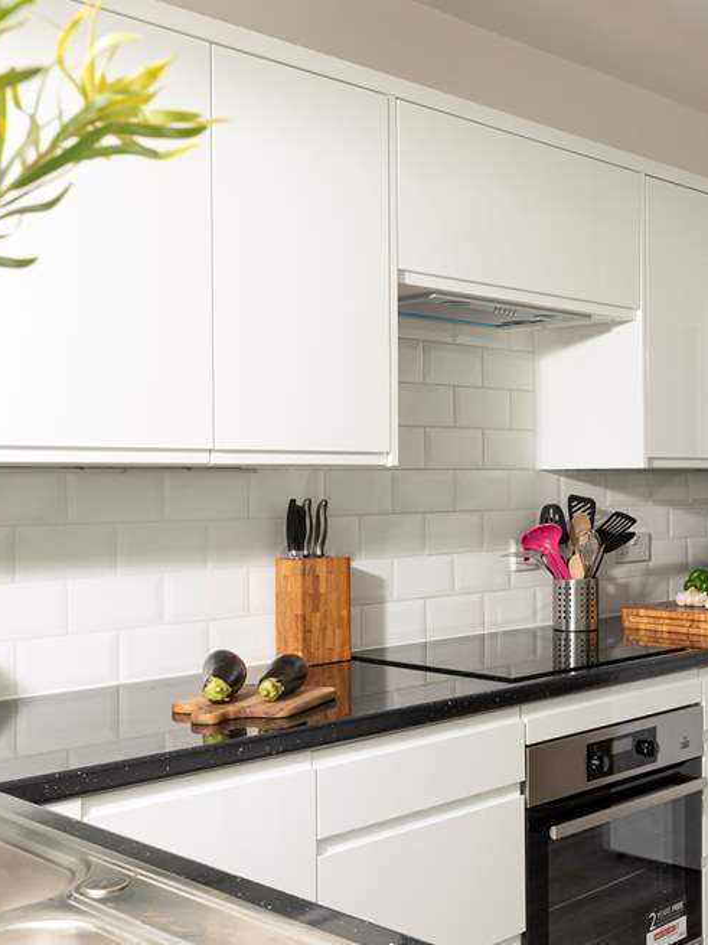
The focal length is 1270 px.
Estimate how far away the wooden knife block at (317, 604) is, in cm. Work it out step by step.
Edge pixels: (313, 556), (314, 666)
Actual span: about 24.3 cm
Apparent span = sqrt((314 - 313)^2 + (666 - 556)^2) = 110 px
Distance from the camera = focal length * actual span / apparent span = 1270 * 24.3 / 110 = 280.6 cm
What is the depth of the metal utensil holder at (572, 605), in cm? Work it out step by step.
Edge pixels: (575, 578), (575, 633)
Actual span: about 14.4 cm
Apparent span = 633 - 578 = 55 px
Distance from the camera = focal length * actual span / apparent span = 1270 * 14.4 / 55 = 332.5 cm
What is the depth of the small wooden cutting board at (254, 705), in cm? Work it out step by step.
Edge pixels: (171, 712), (335, 699)
Actual span: about 28.6 cm
Apparent span = sqrt((335 - 171)^2 + (712 - 699)^2) = 165 px
Distance from the camera = focal length * actual span / apparent span = 1270 * 28.6 / 165 = 220.1 cm
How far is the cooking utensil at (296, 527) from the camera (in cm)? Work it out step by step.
Edge pixels: (297, 499), (295, 556)
Actual span: about 12.8 cm
Apparent span = sqrt((297 - 295)^2 + (556 - 499)^2) = 57 px
Distance from the camera = focal length * actual span / apparent span = 1270 * 12.8 / 57 = 285.2 cm
